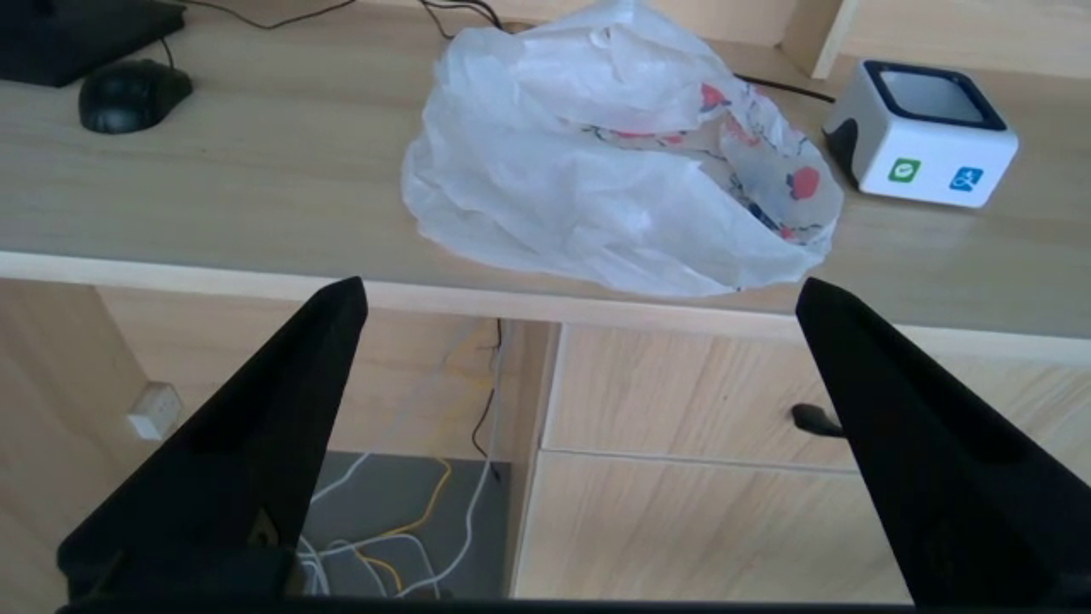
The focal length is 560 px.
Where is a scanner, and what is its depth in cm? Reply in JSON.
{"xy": [929, 128], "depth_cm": 41.3}
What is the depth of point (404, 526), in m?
1.172
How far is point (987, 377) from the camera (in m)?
0.363
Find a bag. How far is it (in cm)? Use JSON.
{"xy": [597, 161], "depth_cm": 23.9}
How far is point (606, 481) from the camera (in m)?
0.457
